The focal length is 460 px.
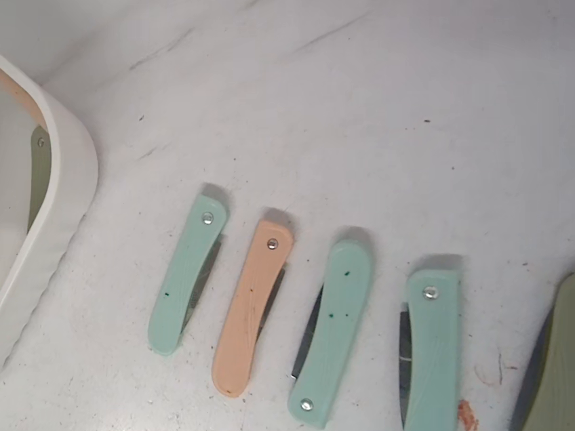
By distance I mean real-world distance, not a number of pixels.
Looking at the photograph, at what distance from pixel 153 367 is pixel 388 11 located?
22.7 centimetres

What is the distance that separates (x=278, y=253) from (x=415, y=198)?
0.07m

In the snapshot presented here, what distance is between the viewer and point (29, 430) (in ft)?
0.97

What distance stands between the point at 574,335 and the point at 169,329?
192 millimetres

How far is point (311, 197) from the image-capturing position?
0.897 ft

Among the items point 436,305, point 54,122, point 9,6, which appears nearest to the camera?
point 54,122

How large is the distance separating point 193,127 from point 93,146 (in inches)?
2.54

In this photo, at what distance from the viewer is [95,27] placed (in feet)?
0.96

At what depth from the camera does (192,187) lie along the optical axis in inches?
11.12

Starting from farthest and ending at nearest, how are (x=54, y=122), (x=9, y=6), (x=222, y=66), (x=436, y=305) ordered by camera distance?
(x=9, y=6) > (x=222, y=66) > (x=436, y=305) > (x=54, y=122)

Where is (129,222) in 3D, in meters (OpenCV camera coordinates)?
(-0.102, 0.003, 0.288)

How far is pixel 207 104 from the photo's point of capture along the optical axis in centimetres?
28.2

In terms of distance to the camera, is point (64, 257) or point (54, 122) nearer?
point (54, 122)

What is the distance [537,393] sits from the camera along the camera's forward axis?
251 millimetres

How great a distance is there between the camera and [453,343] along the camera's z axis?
254mm

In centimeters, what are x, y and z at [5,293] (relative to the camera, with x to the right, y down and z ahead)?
(-16.0, 4.1, 22.9)

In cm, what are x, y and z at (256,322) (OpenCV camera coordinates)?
(-1.8, 5.7, 26.6)

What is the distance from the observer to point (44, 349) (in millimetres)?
294

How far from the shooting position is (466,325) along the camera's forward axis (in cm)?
26.2

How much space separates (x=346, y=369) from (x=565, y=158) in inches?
5.14

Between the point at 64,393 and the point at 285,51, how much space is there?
0.834ft

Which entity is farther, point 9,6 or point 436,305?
point 9,6
